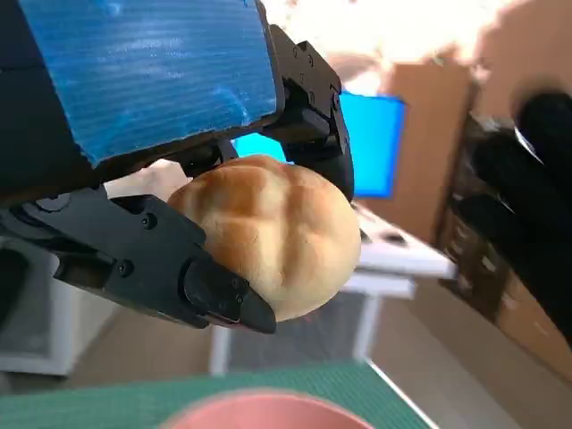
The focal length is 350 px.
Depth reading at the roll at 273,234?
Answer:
The depth of the roll at 273,234 is 4.9 inches.
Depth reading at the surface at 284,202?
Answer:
The depth of the surface at 284,202 is 5.2 inches.
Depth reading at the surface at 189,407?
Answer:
The depth of the surface at 189,407 is 14.9 inches.
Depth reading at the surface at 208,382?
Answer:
The depth of the surface at 208,382 is 17.0 inches.
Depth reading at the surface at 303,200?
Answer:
The depth of the surface at 303,200 is 5.1 inches.
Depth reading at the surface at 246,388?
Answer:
The depth of the surface at 246,388 is 17.1 inches.
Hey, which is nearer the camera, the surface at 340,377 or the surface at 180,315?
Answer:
Checking the surface at 340,377 against the surface at 180,315, the one with less depth is the surface at 180,315.
